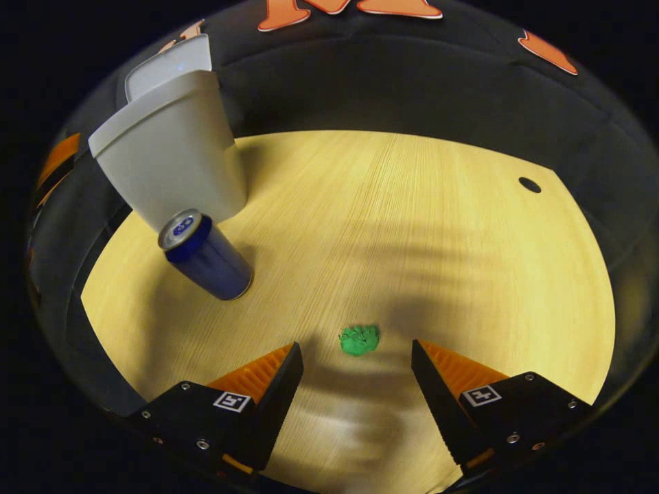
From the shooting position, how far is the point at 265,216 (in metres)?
0.282

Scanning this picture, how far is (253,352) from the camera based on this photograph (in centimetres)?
16.9

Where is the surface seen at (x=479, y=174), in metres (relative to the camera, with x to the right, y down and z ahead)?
(0.235, -0.134, 0.273)

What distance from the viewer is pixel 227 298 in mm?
204

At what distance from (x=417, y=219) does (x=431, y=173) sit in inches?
4.63

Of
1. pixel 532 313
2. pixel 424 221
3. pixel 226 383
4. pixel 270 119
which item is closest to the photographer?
pixel 226 383

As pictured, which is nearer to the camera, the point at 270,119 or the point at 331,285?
the point at 331,285

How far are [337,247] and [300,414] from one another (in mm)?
185

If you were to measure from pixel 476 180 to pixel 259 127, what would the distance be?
1.767ft

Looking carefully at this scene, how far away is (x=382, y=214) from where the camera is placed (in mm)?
251

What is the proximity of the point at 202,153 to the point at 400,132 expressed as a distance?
0.411m

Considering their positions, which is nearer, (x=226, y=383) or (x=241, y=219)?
(x=226, y=383)

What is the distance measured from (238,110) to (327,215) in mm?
468

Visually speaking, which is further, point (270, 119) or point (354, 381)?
point (270, 119)

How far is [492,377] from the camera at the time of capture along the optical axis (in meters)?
0.066

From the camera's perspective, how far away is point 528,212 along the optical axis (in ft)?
0.689

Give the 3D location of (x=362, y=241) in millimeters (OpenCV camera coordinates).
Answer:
(34, -7, 229)

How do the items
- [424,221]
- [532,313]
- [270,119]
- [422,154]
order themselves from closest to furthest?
[532,313]
[424,221]
[422,154]
[270,119]

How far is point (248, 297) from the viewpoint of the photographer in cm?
20.8

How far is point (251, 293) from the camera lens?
0.689 ft

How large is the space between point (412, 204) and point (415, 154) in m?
0.153

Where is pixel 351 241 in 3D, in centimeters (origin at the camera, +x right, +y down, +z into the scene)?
(2.3, -0.6, 23.0)

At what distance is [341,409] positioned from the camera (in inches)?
4.99
